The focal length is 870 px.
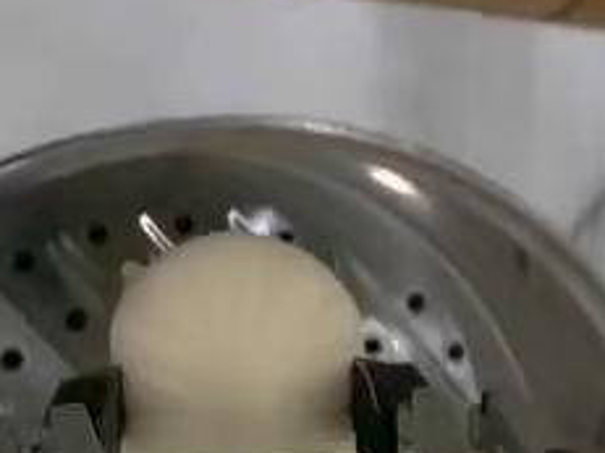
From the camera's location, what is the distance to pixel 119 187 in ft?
0.88

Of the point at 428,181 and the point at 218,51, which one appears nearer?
the point at 428,181

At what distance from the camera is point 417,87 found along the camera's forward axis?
479 millimetres

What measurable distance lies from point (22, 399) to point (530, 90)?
0.35 m

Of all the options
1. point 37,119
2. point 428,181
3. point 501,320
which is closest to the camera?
point 428,181

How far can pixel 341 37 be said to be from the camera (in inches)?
18.05

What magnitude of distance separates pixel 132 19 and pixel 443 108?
18.0 centimetres

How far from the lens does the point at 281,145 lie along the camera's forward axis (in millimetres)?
234

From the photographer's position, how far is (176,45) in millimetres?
424

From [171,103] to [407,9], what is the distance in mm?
142

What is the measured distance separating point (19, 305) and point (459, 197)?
134mm

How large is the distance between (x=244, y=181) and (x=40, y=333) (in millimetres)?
80

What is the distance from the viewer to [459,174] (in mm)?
232

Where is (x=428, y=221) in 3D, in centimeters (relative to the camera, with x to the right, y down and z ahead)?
(3.8, -0.2, 27.2)

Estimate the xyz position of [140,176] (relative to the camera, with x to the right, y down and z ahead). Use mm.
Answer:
(-52, -16, 269)

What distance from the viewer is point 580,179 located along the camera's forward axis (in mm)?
522

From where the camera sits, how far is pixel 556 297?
0.26 m

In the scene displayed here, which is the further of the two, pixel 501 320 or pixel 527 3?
pixel 527 3

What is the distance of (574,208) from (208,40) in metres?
0.24

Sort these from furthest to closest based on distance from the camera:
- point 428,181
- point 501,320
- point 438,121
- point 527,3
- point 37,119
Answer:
point 527,3
point 438,121
point 37,119
point 501,320
point 428,181

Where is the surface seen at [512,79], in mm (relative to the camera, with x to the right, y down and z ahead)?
(116, -83, 499)

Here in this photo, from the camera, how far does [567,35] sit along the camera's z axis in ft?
1.67
